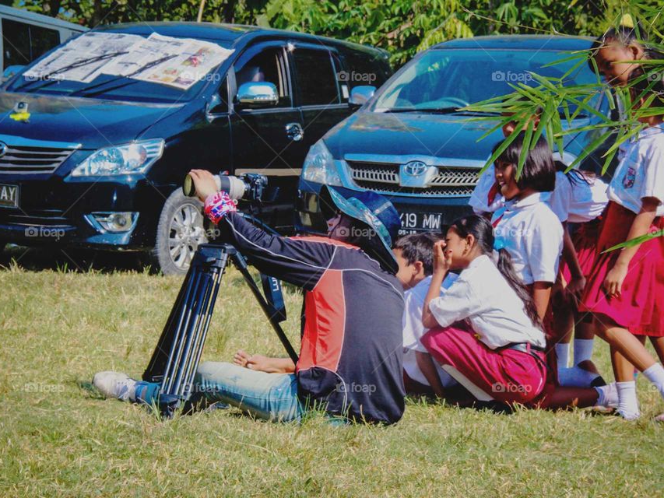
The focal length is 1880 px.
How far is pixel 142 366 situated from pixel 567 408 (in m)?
2.26

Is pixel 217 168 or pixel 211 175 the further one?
pixel 217 168

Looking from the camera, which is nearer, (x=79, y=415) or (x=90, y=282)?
(x=79, y=415)

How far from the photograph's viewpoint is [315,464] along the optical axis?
7071mm

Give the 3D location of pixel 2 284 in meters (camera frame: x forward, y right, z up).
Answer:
(13.03, -2.28, -0.24)

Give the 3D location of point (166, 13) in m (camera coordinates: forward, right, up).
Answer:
(34.73, -3.04, 4.34)

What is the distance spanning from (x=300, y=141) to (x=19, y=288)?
184 inches

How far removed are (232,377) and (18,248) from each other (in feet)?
29.6

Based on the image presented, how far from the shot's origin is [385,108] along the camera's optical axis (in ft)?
47.2

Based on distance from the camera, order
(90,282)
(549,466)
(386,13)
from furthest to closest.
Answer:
(386,13), (90,282), (549,466)

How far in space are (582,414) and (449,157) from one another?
3.62 meters

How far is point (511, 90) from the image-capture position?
45.5ft

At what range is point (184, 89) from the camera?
597 inches

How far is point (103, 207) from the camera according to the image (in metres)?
13.6

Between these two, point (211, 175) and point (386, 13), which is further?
point (386, 13)

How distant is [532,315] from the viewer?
9.12 metres

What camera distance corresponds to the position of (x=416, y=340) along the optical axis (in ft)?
30.9

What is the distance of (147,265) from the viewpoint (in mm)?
14952

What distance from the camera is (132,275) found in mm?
14124

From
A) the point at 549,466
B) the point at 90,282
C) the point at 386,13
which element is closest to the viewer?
the point at 549,466

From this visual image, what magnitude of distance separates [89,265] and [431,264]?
19.0 feet

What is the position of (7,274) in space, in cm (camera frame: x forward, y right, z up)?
(1377, -237, -18)

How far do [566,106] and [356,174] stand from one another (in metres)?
7.96
